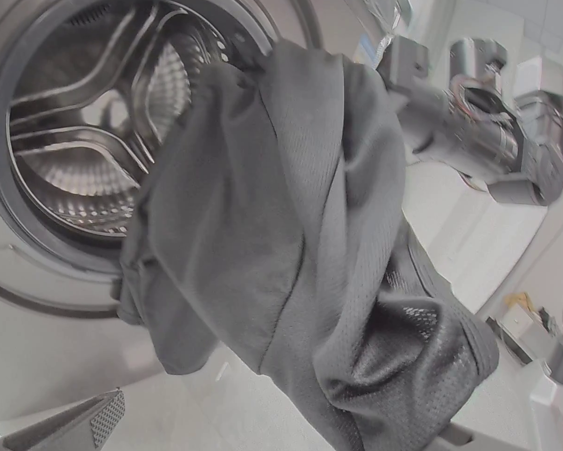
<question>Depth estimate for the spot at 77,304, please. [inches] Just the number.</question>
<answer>8.1</answer>
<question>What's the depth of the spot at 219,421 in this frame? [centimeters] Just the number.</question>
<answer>39.8</answer>
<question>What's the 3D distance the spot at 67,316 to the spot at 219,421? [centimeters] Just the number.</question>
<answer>39.6</answer>
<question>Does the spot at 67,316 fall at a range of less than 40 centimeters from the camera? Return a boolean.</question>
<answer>True</answer>
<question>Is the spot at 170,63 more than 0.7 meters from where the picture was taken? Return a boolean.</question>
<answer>False</answer>
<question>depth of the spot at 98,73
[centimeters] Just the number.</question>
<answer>32.9</answer>
